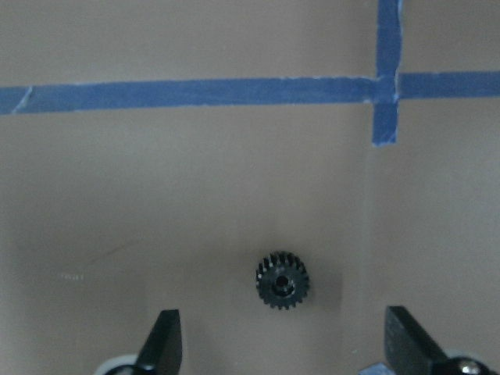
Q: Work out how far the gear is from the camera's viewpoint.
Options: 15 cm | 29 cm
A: 15 cm
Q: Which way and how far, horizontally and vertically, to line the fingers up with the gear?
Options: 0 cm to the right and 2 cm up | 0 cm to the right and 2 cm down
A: 0 cm to the right and 2 cm up
